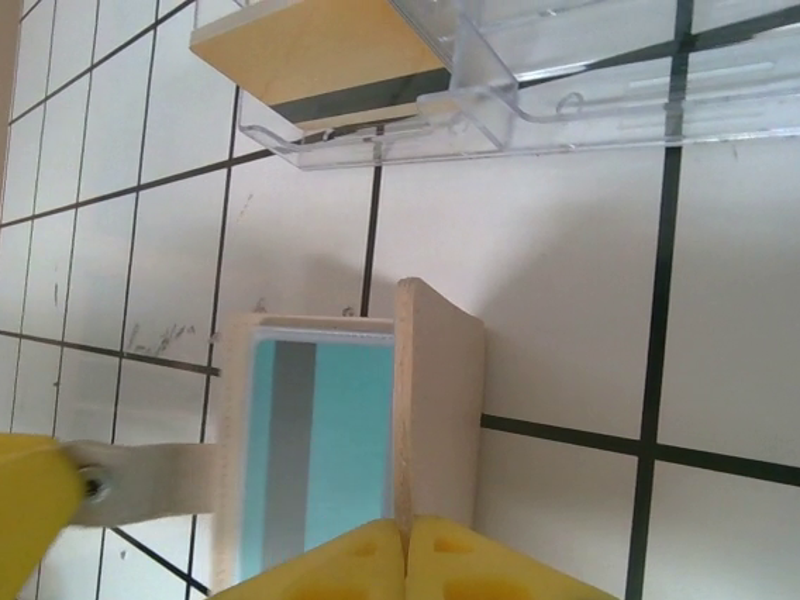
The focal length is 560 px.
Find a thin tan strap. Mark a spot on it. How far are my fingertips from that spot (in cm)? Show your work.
Where the fingertips would meet: pixel (406, 549), depth ≈ 9.3 cm
Thin tan strap: pixel (157, 480), depth ≈ 15.2 cm
Forward = object depth - fingertip depth = 15.2 - 9.3 = 5.9 cm
Right of the fingertips ≈ -6.7 cm
Down from the fingertips ≈ 0.3 cm
Distance = √(forward² + right² + down²) = √(5.9² + (-6.7)² + 0.3²) = 8.9 cm
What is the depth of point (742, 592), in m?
0.118
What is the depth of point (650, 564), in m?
0.131
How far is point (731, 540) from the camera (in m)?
0.121
